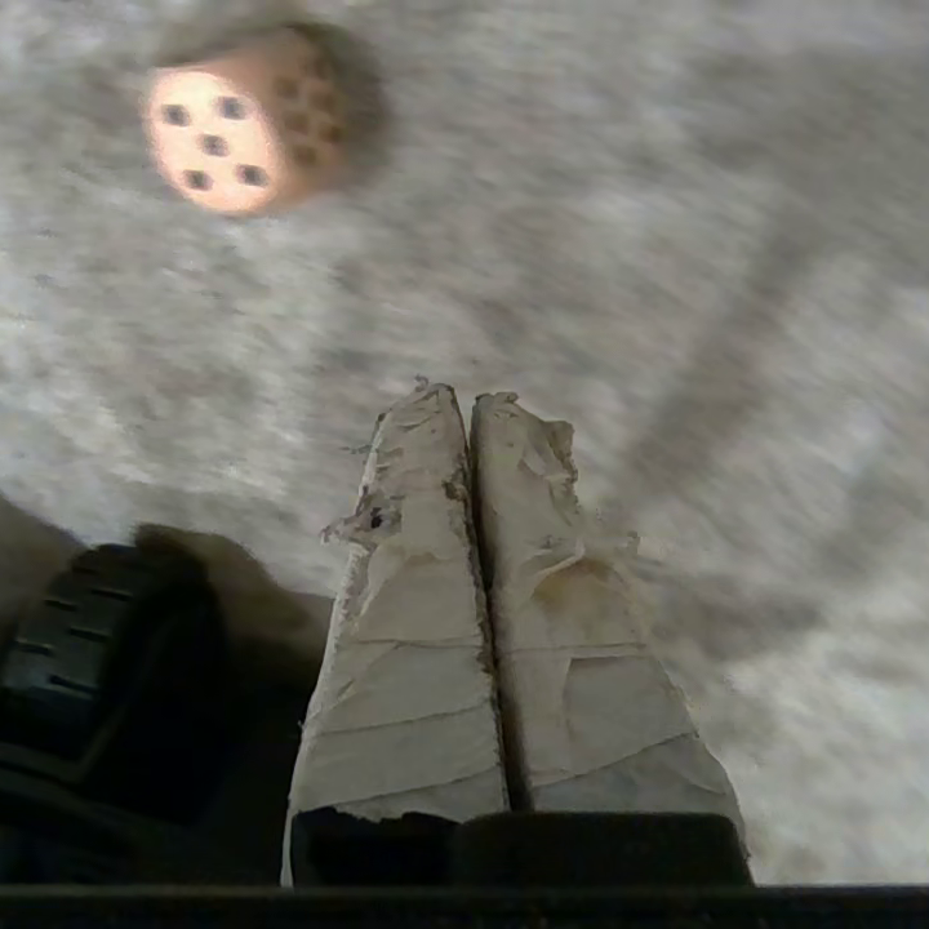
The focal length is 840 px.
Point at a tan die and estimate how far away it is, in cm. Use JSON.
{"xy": [235, 121], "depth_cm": 26.6}
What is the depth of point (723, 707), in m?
0.444
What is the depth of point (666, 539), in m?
0.384
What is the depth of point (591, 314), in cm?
32.4
